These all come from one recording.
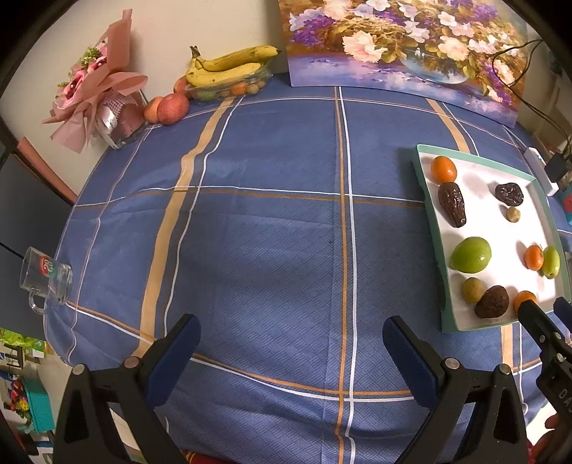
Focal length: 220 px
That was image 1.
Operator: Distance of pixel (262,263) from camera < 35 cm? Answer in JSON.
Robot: {"result": true}
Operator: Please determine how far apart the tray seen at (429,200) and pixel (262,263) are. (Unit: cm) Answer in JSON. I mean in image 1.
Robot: {"result_cm": 19.3}
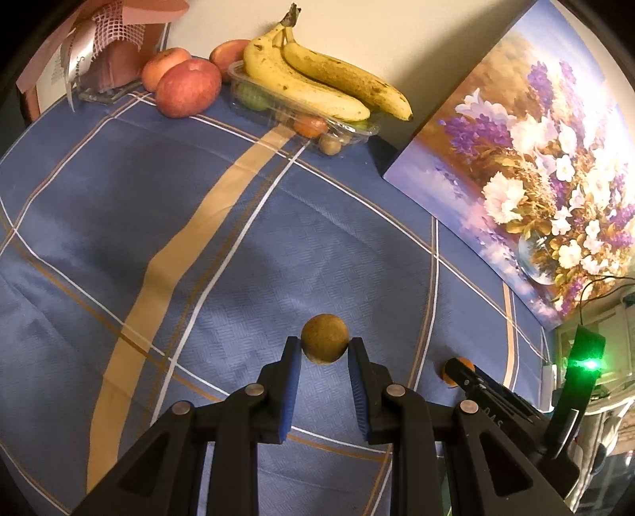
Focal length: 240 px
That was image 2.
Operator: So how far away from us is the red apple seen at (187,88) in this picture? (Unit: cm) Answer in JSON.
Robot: {"result_cm": 16.1}
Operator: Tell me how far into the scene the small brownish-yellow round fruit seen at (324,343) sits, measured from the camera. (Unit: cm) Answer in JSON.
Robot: {"result_cm": 11.5}
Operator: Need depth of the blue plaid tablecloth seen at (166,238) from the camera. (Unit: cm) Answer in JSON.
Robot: {"result_cm": 15.6}
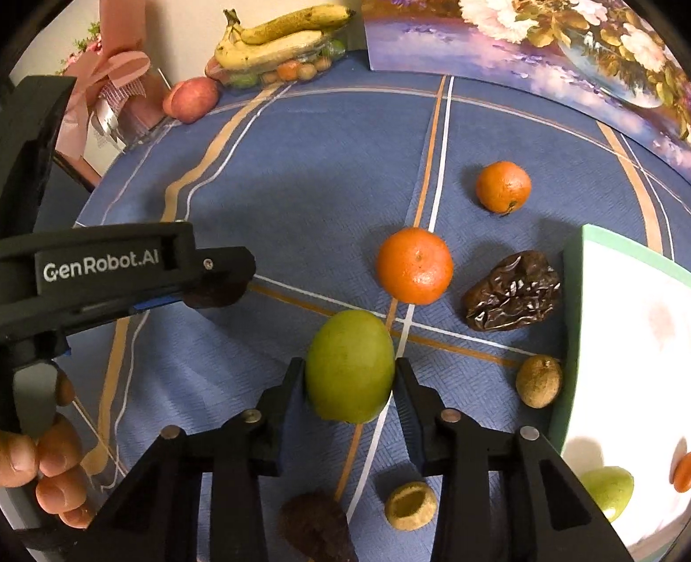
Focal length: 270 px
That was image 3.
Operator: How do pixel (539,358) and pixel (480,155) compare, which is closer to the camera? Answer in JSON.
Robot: {"result": "pixel (539,358)"}
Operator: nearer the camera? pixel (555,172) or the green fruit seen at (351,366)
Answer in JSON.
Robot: {"result": "green fruit seen at (351,366)"}
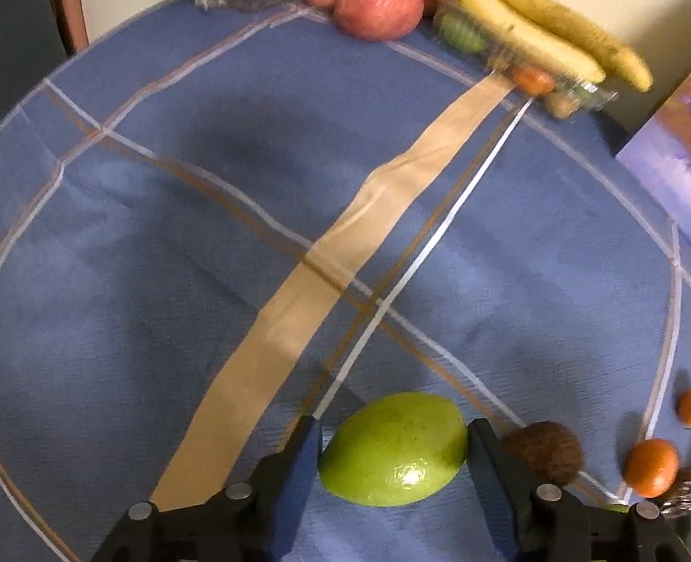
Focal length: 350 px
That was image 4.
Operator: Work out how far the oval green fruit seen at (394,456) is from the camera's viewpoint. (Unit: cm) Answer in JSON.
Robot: {"result_cm": 9.0}
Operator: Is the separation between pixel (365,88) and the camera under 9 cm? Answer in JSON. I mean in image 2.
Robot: {"result": false}
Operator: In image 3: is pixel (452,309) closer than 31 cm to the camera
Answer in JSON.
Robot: {"result": true}
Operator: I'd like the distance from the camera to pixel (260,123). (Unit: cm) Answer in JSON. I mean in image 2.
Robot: {"result_cm": 23.5}
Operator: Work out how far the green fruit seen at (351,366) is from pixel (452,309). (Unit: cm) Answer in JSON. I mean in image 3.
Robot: {"result_cm": 6.8}
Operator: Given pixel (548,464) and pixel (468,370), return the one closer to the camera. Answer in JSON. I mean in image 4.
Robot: {"result": "pixel (548,464)"}
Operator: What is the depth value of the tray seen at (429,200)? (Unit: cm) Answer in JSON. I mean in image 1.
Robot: {"result_cm": 19.8}
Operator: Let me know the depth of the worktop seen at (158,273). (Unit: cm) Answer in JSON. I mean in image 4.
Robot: {"result_cm": 15.3}
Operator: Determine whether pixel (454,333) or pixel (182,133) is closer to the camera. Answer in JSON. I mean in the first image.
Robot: {"result": "pixel (454,333)"}
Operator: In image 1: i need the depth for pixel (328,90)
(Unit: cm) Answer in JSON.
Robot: {"result_cm": 33.9}
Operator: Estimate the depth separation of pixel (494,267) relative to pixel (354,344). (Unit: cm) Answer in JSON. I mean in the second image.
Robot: {"result_cm": 22.5}
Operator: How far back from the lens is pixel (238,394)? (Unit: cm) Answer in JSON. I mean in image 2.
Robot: {"result_cm": 7.2}
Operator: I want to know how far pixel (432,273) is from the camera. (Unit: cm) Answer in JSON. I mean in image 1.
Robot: {"result_cm": 19.4}
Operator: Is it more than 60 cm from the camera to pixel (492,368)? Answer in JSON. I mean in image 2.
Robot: {"result": false}
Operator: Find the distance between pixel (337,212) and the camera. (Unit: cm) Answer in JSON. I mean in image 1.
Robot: {"result_cm": 23.4}
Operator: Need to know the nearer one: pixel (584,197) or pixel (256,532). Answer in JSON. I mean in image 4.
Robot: {"result": "pixel (256,532)"}
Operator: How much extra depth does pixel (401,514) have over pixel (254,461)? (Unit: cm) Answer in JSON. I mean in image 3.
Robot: {"result_cm": 2.5}
